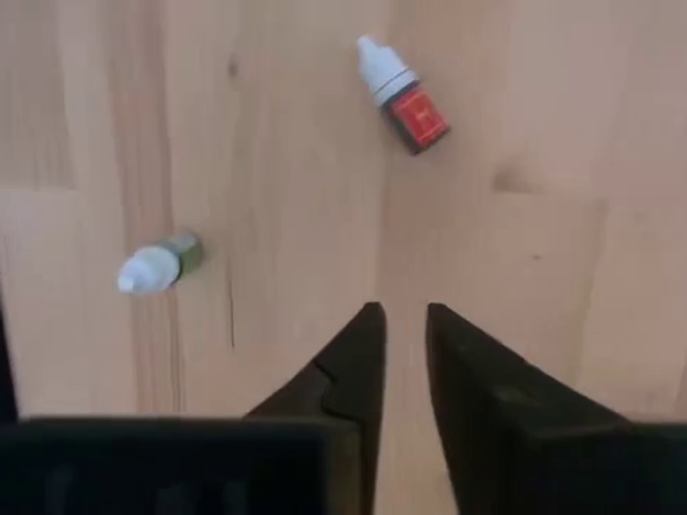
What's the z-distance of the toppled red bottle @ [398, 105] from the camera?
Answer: About 17.5 cm.
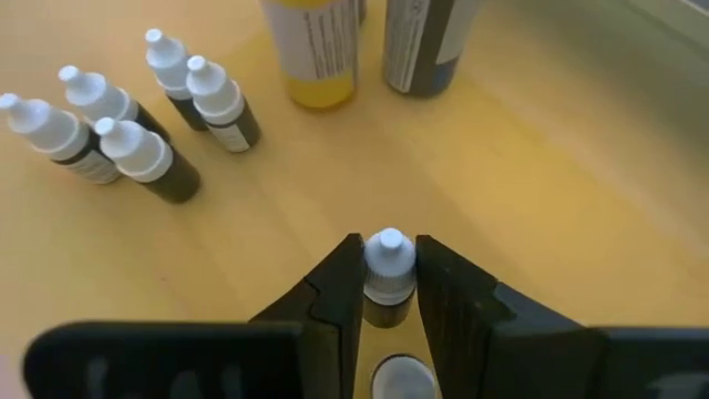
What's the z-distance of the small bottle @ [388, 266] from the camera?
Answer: About 9.7 cm.
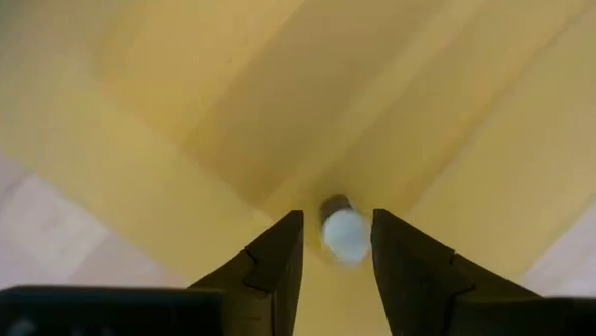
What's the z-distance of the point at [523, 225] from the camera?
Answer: About 16.7 cm.
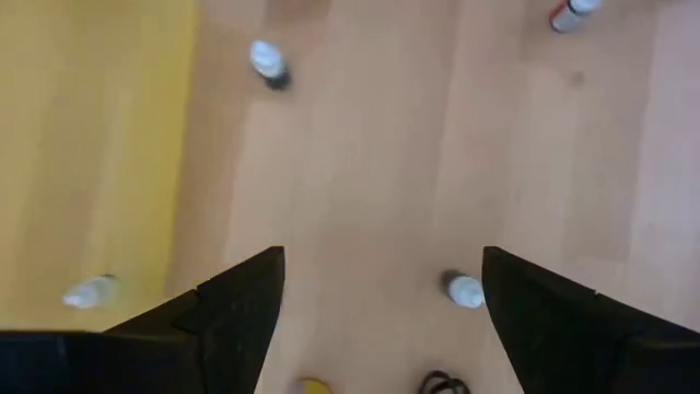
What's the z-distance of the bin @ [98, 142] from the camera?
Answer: About 25.3 cm.
